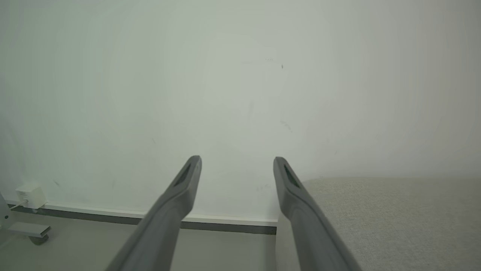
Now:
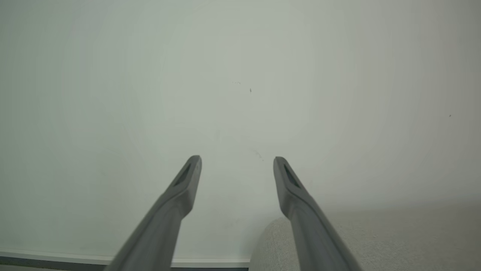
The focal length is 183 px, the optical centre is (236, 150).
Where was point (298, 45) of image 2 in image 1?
[328, 21]
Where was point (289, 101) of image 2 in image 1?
[318, 76]
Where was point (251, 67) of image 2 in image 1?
[283, 45]
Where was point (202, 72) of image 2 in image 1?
[238, 53]
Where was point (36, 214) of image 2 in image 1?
[103, 180]
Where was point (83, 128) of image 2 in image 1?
[138, 107]
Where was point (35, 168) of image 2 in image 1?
[100, 142]
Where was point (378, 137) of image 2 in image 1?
[405, 108]
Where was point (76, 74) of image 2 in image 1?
[131, 60]
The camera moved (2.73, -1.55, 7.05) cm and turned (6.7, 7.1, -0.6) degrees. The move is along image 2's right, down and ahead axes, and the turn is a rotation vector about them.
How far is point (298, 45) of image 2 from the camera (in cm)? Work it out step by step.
In image 1: (328, 21)
Lens distortion: too large to triangulate
Estimated depth: about 41.9 cm
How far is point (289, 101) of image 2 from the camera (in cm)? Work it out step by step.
In image 1: (318, 76)
Lens distortion: small
With the camera's turn undone = (318, 76) rotated by (-6.7, -7.1, 0.6) degrees = (290, 103)
Parallax in y = 103 - 101 = 2 px, too small to triangulate
Estimated depth: about 45.6 cm
